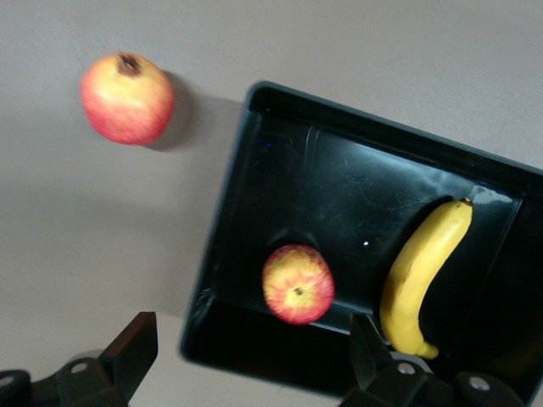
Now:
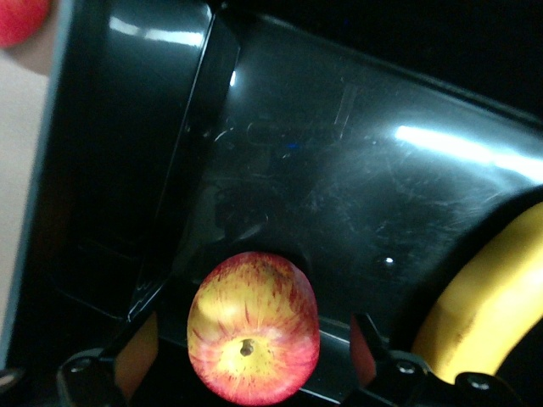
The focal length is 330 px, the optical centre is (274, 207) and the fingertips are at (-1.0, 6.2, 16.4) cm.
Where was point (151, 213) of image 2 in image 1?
[227, 227]
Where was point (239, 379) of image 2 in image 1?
[295, 309]
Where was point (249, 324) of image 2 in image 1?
[301, 278]
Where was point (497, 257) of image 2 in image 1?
[421, 235]
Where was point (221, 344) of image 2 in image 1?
[286, 291]
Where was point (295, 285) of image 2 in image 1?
[319, 258]
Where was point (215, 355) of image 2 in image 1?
[283, 297]
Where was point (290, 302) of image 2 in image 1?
[319, 266]
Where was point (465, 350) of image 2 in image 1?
[407, 286]
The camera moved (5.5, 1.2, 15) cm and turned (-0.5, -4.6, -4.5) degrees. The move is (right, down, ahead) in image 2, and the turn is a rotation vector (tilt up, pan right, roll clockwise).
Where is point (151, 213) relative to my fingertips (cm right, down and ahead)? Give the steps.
Same point in image 1: (227, 227)
Lens distortion: small
With the camera's turn undone = (227, 227) rotated by (0.5, 4.6, 4.5) degrees = (252, 221)
Disparity in x = 252 - 151 = 101 px
Pixels from centre = 252 - 274 = -22 px
Depth = (focal length * move right - pixels from centre * move ahead) / disparity = (330 * 5.5 - (-22) * 15) / 101 = (1815 - (-330)) / 101 = 2145 / 101 = 21.2 cm
Right of the camera = (x - centre x) * depth / focal length = (151 - 274) * 21.2 / 330 = -7.9 cm
Down from the camera = (y - centre y) * depth / focal length = (213 - 207) * 21.2 / 330 = 0.4 cm
Offset = (right, down, depth) - fingertips = (-7.9, 0.4, 21.2) - (-1.0, 6.2, 16.4) = (-6.9, -5.8, 4.8) cm
If I closed now, would that point be between the fingertips? no
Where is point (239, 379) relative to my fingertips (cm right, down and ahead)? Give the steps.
Same point in image 1: (295, 309)
Lens distortion: small
With the camera's turn undone = (295, 309) rotated by (0.5, 4.6, 4.5) degrees = (314, 309)
Disparity in x = 314 - 239 = 75 px
Pixels from centre = 314 - 274 = 40 px
Depth = (focal length * move right - pixels from centre * move ahead) / disparity = (330 * 5.5 - 40 * 15) / 75 = (1815 - 600) / 75 = 1215 / 75 = 16.2 cm
Right of the camera = (x - centre x) * depth / focal length = (239 - 274) * 16.2 / 330 = -1.7 cm
Down from the camera = (y - centre y) * depth / focal length = (379 - 207) * 16.2 / 330 = 8.4 cm
Offset = (right, down, depth) - fingertips = (-1.7, 8.4, 16.2) - (-1.0, 6.2, 16.4) = (-0.7, 2.2, -0.2) cm
If I closed now, would that point be between the fingertips? no
